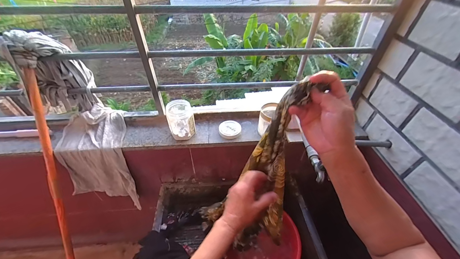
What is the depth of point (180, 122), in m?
0.669
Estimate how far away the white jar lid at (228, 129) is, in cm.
75.3
